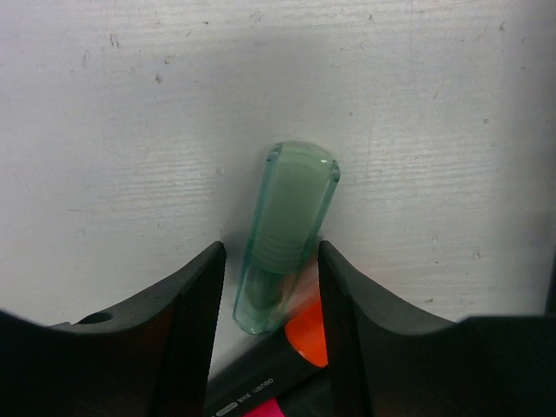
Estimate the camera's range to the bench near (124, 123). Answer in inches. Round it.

The bench near (124, 123) sits about 5 inches away.

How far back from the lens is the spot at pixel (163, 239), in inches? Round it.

Somewhere near 6 inches.

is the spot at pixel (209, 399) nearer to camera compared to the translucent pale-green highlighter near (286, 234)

No

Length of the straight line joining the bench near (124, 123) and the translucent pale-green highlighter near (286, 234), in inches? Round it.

Somewhere around 3 inches.

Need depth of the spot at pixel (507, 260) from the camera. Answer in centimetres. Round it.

The depth is 15 centimetres.

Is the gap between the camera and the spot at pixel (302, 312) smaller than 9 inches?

Yes

